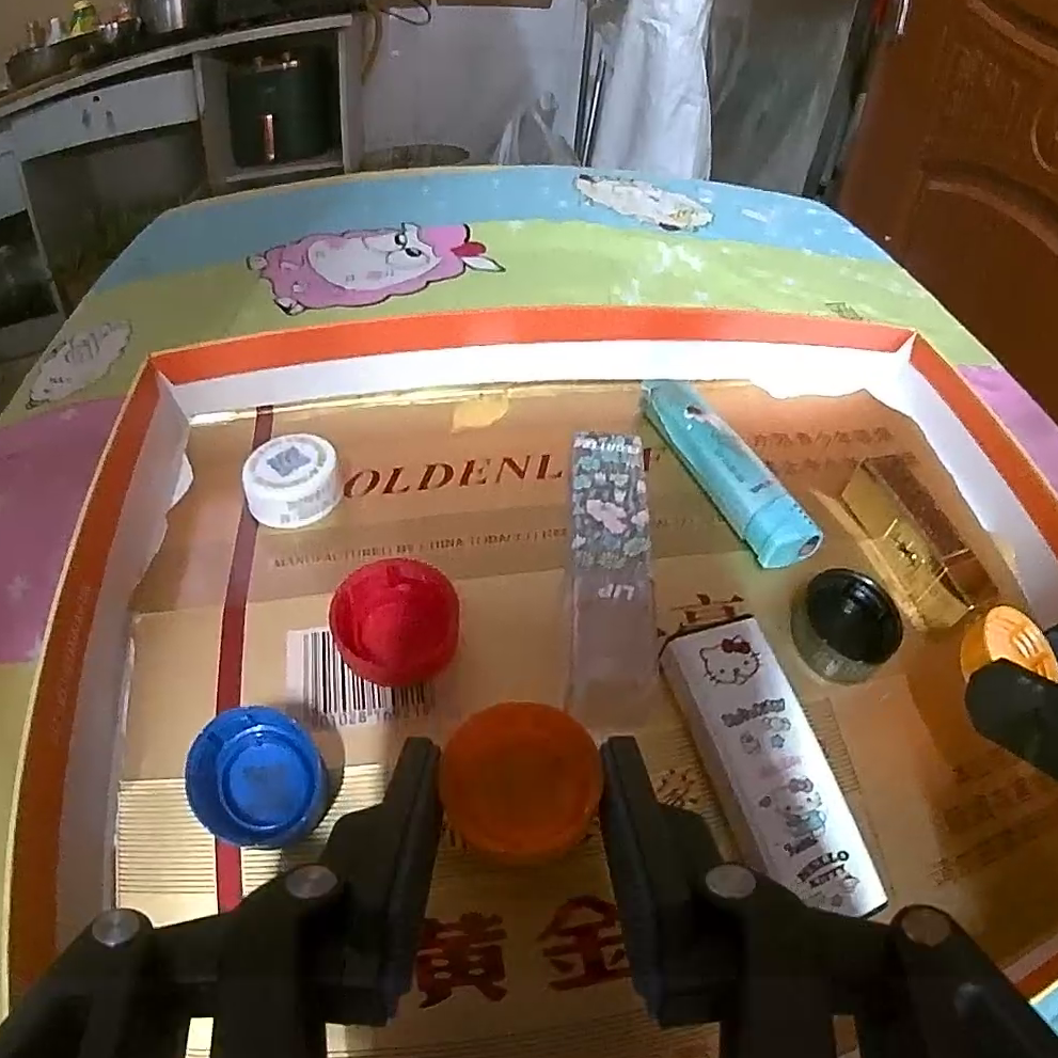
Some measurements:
An arrow drawn on the photo from the white cap near (291, 478) to the floral lip tube near (610, 567) points which way horizontally, right or left?
A: right
B: left

A

Is the claim 'the translucent dark-orange cap near (521, 780) is nearer the camera than the teal tube near (727, 487)' true?
A: yes
B: no

A

Suppose a robot labels objects in order along a horizontal pass, and the blue cap near (256, 774) gets a later label than the translucent dark-orange cap near (521, 780). Did it start at the right or left?
A: right
B: left

A

Would a coin placed midway between the blue cap near (256, 774) and the floral lip tube near (610, 567) be on the left of the floral lip tube near (610, 567) in the photo?
A: no
B: yes

B

If a robot asked for the rightmost of the white cap near (291, 478) and the translucent dark-orange cap near (521, 780) picked the white cap near (291, 478), did it make a mistake?
A: no
B: yes

B

